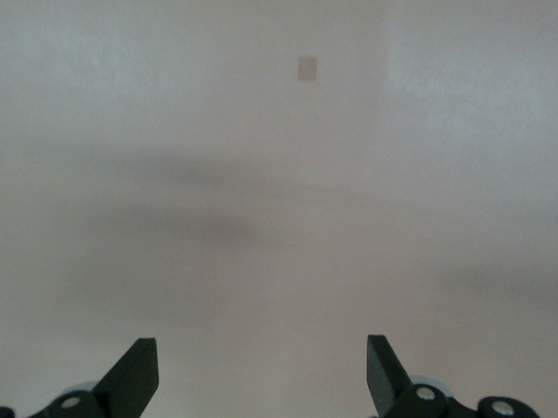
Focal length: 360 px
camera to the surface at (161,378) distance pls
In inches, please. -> Maybe 23.8 in.
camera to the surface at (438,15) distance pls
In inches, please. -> Maybe 16.9 in.
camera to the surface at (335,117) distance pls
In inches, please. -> Maybe 18.6 in.
